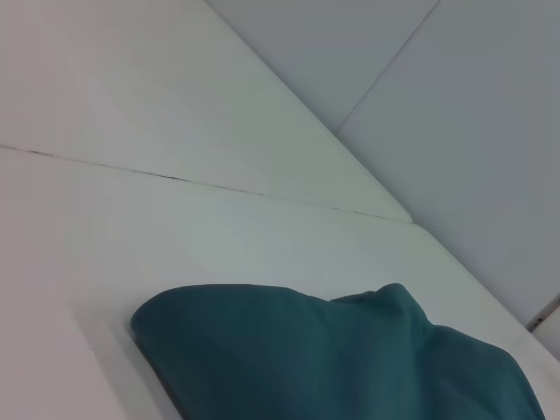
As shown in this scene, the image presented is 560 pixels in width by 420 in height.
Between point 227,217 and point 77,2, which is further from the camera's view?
point 77,2

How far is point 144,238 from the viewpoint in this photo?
0.403 metres

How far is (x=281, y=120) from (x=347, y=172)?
111 mm

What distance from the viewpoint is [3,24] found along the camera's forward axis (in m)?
0.530

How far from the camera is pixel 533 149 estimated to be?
2.706ft

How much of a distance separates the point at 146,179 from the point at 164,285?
116 millimetres

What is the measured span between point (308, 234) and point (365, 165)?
39.7 cm

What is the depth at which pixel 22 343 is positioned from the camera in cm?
27.7

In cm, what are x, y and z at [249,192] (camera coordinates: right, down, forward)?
(-2.6, -1.5, 57.4)

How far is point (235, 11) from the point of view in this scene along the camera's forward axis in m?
1.117

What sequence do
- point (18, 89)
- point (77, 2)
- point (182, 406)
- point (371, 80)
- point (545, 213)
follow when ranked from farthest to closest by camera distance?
point (371, 80)
point (545, 213)
point (77, 2)
point (18, 89)
point (182, 406)

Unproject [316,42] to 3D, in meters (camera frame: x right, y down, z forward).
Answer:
(0.057, -0.262, 1.024)

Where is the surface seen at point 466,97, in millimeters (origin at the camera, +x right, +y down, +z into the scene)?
(251, -151, 879)

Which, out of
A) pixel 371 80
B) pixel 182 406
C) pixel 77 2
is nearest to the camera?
pixel 182 406

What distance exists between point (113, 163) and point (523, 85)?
58.5cm

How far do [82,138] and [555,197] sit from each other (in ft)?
1.932

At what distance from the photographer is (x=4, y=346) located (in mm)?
270

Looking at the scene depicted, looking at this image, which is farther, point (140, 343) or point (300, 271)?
point (300, 271)

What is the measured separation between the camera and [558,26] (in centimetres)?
81.8

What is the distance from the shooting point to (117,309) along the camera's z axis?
0.333 meters

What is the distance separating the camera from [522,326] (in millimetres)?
799

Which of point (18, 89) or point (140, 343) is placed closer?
point (140, 343)

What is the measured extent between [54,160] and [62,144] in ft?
0.083
